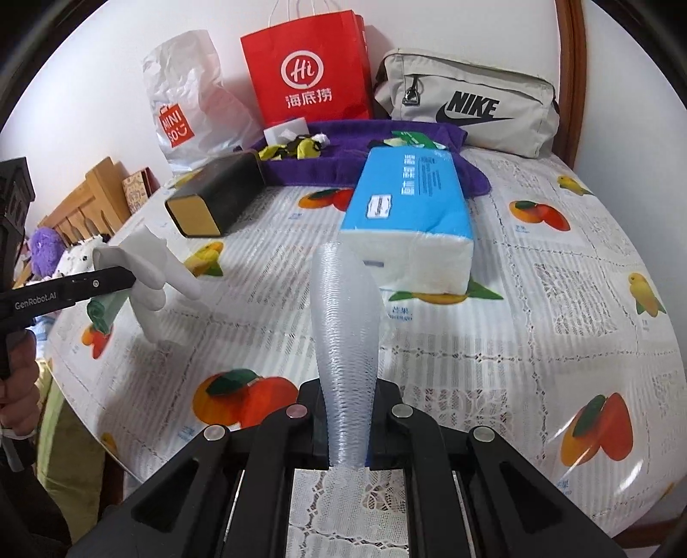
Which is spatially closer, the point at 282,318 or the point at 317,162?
the point at 282,318

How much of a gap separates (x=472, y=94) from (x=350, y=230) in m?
0.400

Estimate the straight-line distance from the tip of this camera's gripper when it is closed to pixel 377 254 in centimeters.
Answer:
7.7

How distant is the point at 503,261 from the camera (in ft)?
0.665

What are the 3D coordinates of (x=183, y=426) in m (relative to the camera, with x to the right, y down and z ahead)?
(-0.116, 0.094, 0.141)

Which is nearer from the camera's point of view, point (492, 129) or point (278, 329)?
point (278, 329)

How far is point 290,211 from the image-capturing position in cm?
29.3

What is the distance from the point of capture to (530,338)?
15.3 centimetres

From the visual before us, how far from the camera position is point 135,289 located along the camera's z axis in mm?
148

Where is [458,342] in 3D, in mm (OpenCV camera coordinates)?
(72, 34, 162)

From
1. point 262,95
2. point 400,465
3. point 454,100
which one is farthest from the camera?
point 262,95

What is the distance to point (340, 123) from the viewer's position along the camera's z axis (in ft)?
1.419

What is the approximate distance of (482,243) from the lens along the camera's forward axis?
22.0 cm

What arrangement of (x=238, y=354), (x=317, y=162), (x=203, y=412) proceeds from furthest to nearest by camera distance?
(x=317, y=162) → (x=238, y=354) → (x=203, y=412)

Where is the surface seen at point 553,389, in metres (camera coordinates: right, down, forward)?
(0.132, 0.064, 0.125)

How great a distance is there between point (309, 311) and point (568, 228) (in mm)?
299

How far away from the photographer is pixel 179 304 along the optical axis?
0.717 feet

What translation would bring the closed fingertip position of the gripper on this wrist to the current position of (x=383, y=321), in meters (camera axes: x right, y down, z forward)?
(0.023, -0.016, 0.051)

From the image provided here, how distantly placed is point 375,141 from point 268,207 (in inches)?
8.33

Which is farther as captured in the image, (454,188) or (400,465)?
(454,188)

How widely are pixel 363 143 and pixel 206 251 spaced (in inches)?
12.26

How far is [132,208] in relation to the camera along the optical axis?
727 millimetres

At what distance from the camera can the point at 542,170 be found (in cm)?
32.3

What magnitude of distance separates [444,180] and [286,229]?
0.166 m

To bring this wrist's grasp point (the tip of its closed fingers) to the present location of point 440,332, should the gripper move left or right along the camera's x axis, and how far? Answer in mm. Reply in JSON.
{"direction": "right", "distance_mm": 60}

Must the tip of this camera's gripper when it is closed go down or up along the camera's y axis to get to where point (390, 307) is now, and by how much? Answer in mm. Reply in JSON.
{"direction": "up", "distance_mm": 25}

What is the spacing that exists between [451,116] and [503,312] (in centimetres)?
37.6
